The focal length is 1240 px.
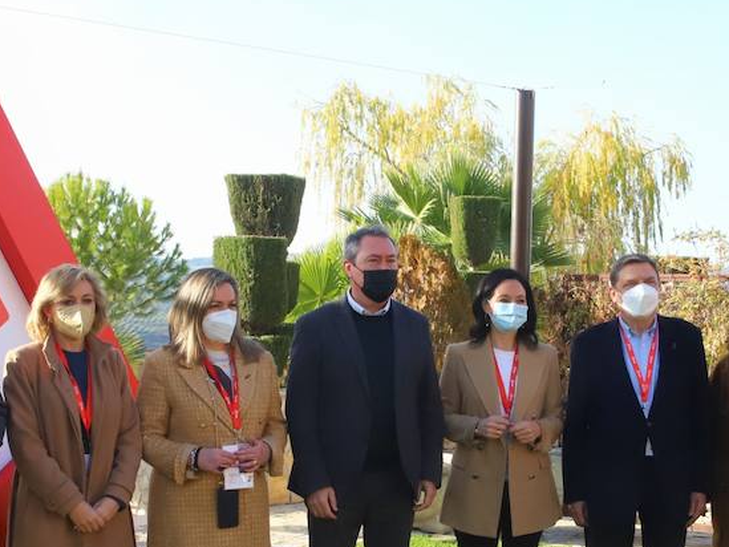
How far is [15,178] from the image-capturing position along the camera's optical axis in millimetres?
6253

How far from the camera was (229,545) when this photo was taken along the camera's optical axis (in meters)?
4.51

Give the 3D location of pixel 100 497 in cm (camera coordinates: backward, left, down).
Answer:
(-436, 92, 79)

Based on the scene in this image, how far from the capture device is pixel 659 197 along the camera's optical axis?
23955mm

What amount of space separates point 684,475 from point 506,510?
0.72 m

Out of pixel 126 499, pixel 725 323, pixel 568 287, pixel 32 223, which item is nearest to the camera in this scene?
pixel 126 499

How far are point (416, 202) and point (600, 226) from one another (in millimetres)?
7609

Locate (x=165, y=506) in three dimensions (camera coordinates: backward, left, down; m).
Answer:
(-4.50, 0.72, 0.85)

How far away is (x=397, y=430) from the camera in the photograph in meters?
4.73

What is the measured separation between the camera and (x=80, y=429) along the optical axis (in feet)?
14.2

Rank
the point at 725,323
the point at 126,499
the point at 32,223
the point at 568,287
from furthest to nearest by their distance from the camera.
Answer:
the point at 568,287, the point at 725,323, the point at 32,223, the point at 126,499

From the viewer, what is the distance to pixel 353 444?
4693 mm

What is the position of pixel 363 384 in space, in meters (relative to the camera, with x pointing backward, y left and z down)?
(-4.72, 0.00, 0.43)

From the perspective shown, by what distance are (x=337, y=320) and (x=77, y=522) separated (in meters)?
1.23

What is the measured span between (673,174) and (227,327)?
20767mm

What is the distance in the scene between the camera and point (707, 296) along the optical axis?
36.8 ft

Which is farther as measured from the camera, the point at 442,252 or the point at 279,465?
the point at 442,252

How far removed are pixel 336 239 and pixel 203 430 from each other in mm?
15692

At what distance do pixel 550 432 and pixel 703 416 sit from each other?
62cm

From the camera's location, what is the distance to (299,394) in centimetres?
474

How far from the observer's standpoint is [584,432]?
16.1 feet

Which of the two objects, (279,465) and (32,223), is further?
(32,223)
